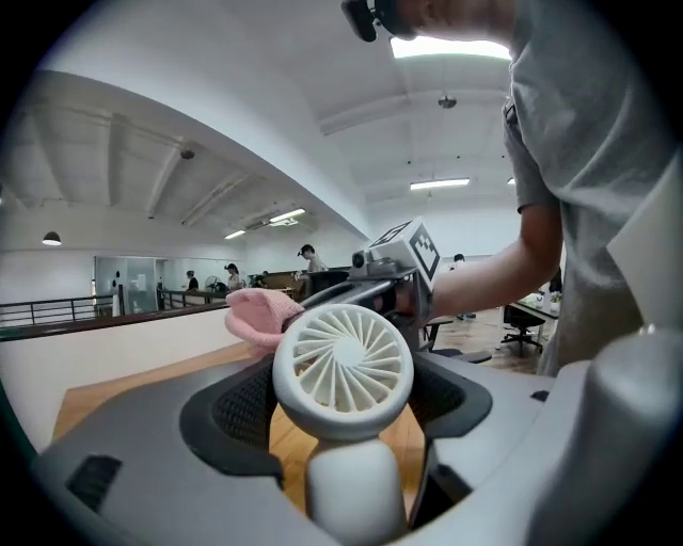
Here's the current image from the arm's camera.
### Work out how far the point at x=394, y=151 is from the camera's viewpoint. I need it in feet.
About 8.4 feet

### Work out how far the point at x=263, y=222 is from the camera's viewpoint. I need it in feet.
About 14.1 feet

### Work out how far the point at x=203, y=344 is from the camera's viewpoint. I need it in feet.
About 2.2 feet

